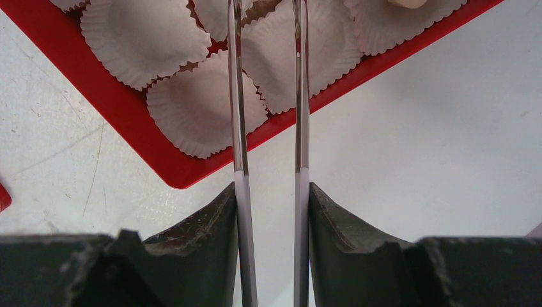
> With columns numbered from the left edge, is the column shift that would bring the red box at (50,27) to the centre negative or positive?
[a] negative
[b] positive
[b] positive
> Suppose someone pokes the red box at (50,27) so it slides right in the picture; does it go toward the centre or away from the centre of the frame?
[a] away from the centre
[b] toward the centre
[b] toward the centre
